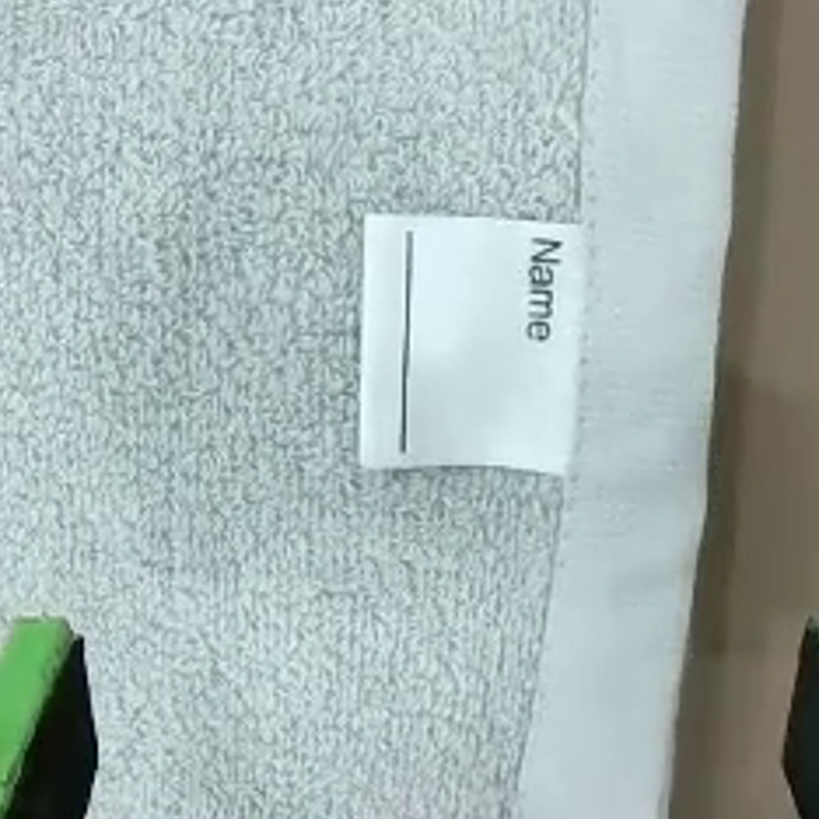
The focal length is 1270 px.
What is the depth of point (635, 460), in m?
0.151
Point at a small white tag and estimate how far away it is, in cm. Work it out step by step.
Pixel: (470, 302)
Edge pixels: (467, 464), (477, 219)
Size in the image = sqrt((477 - 467)**2 + (464 - 219)**2) = 245 px
Real size ~ 3.1 cm
Depth = focal length * real size / size in the image = 1270 * 3.1 / 245 = 16.1 cm
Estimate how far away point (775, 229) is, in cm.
15.0
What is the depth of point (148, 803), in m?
0.179
